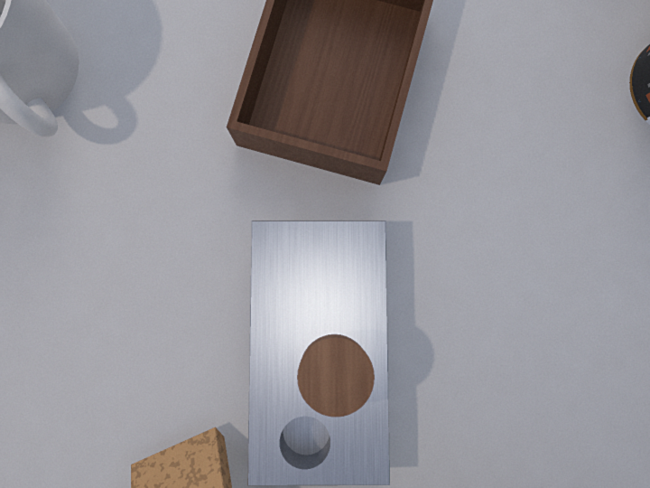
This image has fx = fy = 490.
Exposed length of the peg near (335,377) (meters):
0.027
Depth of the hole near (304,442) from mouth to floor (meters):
0.024
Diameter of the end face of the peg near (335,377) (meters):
0.037
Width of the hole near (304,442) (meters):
0.027
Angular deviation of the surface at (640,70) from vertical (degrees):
3
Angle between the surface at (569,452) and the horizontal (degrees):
0
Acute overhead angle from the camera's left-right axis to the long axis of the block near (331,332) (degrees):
90
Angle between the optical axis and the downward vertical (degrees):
7
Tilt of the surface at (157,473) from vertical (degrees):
47
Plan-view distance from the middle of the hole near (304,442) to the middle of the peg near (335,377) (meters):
0.041
